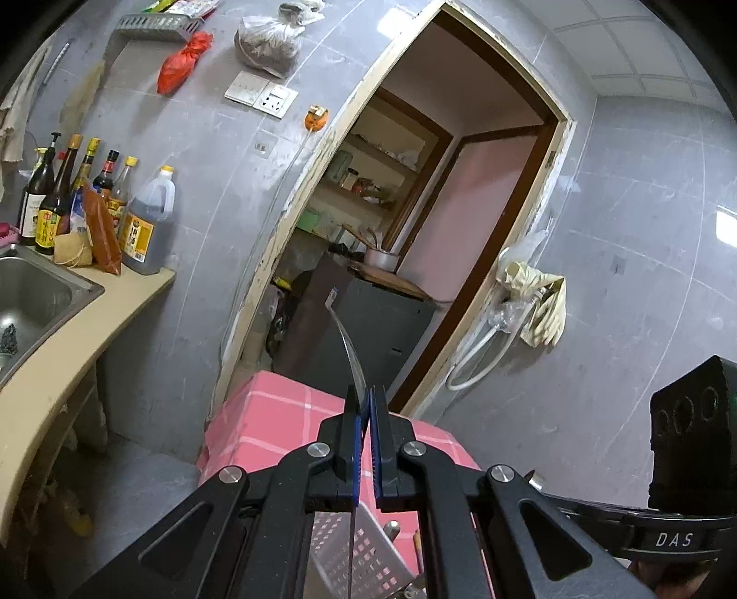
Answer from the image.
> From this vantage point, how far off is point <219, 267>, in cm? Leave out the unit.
65.6
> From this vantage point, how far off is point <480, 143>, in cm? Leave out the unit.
152.8
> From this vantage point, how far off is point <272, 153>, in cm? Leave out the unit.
57.7
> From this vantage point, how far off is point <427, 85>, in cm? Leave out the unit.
154.7
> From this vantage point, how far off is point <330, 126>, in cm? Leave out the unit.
59.0
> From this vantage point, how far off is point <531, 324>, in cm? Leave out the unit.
79.1
